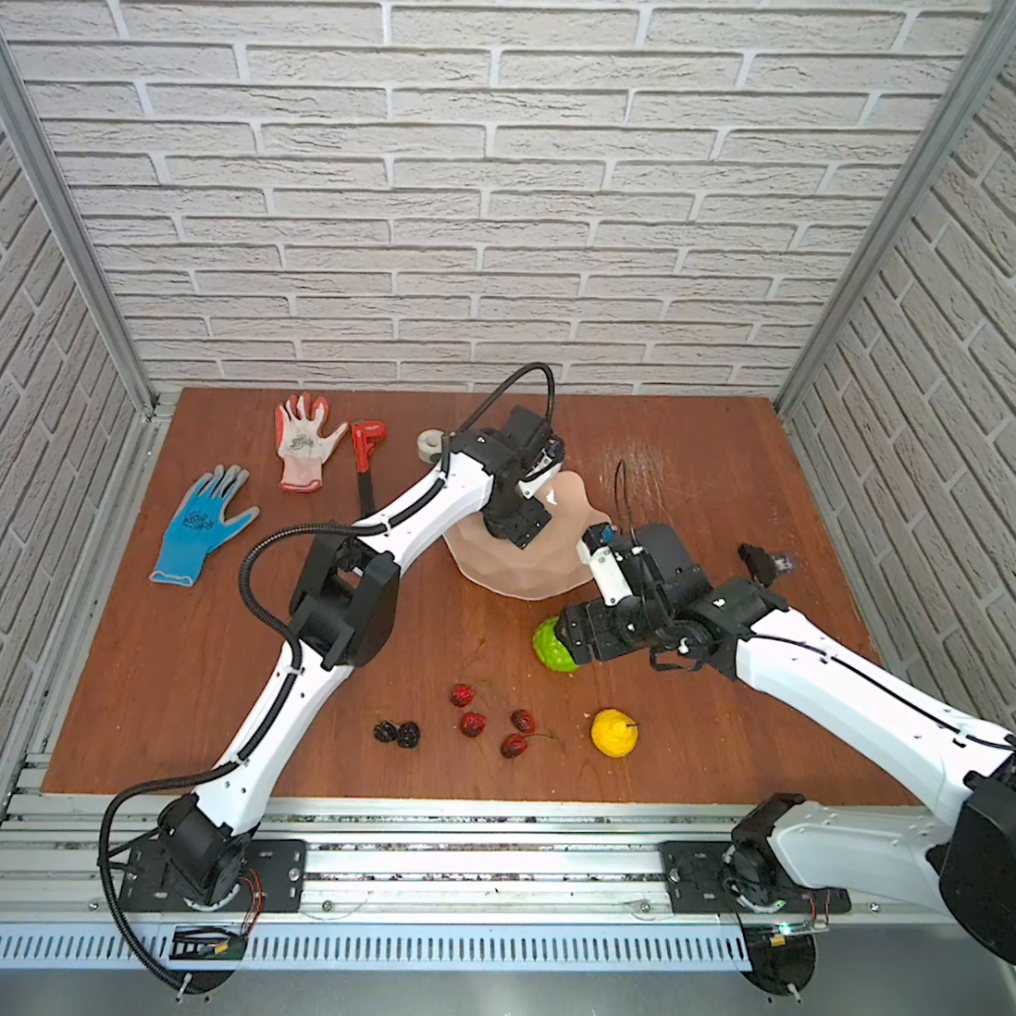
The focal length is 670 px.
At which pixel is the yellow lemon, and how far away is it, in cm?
(614, 734), 81.8 cm
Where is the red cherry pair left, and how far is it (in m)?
(462, 695), 0.871 m
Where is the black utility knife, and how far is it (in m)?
(762, 566), 1.015 m
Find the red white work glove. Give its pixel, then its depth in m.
(304, 442), 1.161 m
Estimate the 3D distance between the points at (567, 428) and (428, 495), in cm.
57.2
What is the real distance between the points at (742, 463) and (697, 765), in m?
0.54
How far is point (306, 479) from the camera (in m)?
1.11
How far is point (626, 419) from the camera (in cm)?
123.0
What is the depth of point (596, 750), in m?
0.84
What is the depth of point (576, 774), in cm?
83.4
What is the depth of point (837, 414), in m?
1.14
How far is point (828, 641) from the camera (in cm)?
54.4
